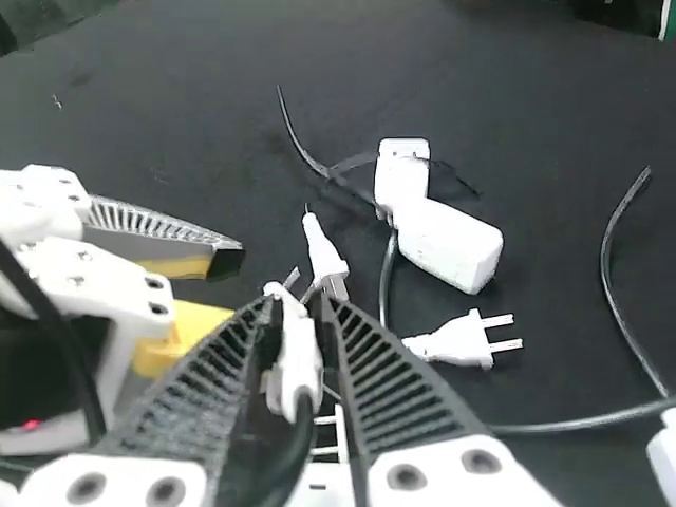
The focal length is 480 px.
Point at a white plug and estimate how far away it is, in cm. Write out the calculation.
Pixel: (458, 343)
Endpoints: (453, 319), (473, 365)
Apparent span = √((473 − 453)² + (365 − 319)²) = 50 px
True span ≈ 2.2 cm
Distance = focal length × true span ÷ apparent span = 480 × 2.2 ÷ 50 = 21.1 cm
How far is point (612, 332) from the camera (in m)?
0.221
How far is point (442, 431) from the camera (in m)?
0.084
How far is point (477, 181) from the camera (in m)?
0.294
